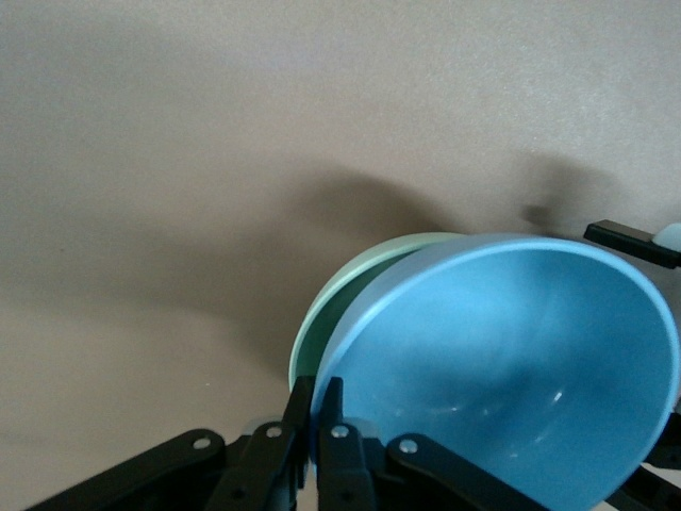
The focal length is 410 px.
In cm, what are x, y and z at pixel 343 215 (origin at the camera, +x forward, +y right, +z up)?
(21.2, 0.0, 2.3)

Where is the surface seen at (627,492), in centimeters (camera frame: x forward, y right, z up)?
(18.1, 12.5, -10.2)

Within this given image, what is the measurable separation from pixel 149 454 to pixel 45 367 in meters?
0.184

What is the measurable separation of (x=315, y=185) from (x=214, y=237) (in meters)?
0.059

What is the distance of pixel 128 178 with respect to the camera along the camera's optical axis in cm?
19.8

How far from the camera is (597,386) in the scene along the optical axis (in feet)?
0.541

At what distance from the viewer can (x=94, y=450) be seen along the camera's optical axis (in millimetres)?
268

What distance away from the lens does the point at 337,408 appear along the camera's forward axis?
13.5 centimetres

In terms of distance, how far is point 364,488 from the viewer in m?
0.089

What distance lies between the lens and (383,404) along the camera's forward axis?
188mm

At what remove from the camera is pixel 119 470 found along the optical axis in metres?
0.099

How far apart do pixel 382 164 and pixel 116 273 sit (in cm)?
15.1

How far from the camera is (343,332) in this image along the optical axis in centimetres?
13.1

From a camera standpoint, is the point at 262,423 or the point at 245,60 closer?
the point at 262,423

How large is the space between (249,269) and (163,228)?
0.158 ft

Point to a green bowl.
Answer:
(351, 292)

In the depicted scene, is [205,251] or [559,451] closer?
[559,451]

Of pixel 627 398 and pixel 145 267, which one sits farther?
pixel 145 267
